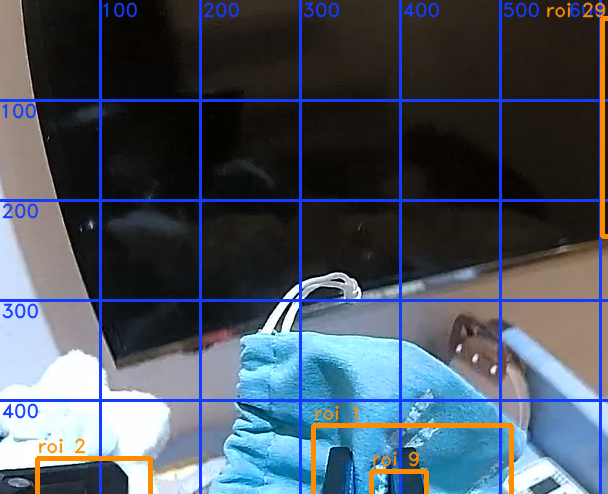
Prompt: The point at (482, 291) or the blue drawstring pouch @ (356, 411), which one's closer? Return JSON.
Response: {"value": "blue drawstring pouch @ (356, 411)"}

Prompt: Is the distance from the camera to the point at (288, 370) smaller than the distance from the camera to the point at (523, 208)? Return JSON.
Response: {"value": true}

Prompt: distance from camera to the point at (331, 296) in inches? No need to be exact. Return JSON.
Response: {"value_in": 13}

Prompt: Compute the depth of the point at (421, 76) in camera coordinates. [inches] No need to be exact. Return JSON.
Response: {"value_in": 12}

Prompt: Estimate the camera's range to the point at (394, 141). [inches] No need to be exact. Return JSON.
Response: {"value_in": 12}

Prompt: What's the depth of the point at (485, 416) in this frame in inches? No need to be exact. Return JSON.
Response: {"value_in": 5}

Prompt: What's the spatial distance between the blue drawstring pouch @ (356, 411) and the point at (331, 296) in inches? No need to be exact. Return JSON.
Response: {"value_in": 8}

